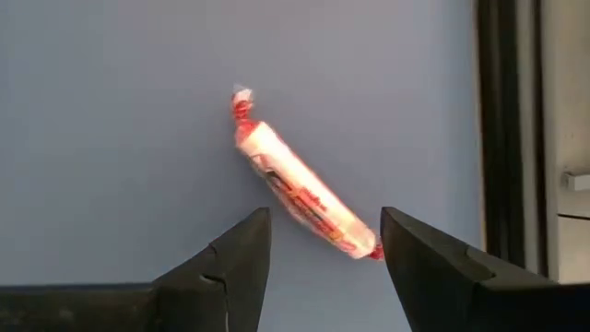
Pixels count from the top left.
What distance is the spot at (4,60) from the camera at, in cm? 9.0cm
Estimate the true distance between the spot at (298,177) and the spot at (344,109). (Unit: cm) 3.7cm
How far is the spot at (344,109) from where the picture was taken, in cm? 12.2cm
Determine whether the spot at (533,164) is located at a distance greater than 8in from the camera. No
